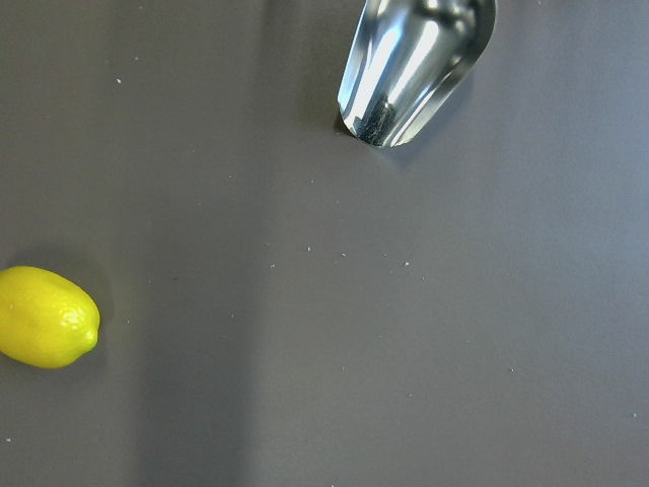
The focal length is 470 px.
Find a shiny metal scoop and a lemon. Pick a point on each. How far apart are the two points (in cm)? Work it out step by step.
Shiny metal scoop: pixel (416, 48), depth: about 35.2 cm
Lemon: pixel (48, 315), depth: about 31.8 cm
Offset across the image: about 32.3 cm
Depth offset = 35.2 - 31.8 = 3.4 cm
Total distance = sqrt(offset across the image^2 + depth offset^2) = sqrt(32.3^2 + 3.4^2) = 32.5 cm
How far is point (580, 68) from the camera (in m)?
0.37
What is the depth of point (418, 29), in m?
0.35
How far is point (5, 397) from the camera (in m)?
0.37
